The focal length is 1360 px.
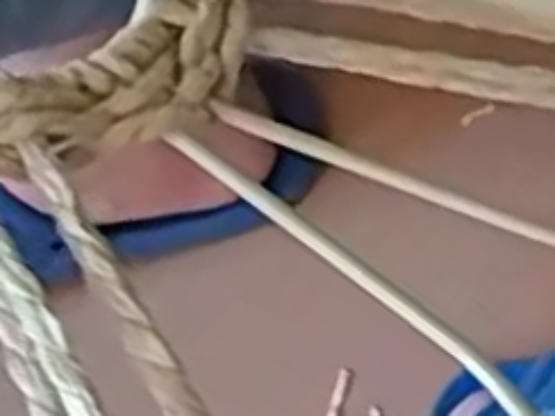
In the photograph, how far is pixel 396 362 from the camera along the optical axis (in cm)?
64.7

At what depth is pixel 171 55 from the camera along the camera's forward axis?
24.2cm

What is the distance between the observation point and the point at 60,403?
0.581ft

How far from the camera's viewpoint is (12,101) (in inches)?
8.57

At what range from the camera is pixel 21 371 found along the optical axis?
0.602 feet

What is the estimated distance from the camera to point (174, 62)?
0.789ft

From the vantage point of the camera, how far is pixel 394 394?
64.3 centimetres

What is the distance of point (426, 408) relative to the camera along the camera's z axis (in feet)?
2.090

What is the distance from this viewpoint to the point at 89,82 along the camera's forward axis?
230 mm
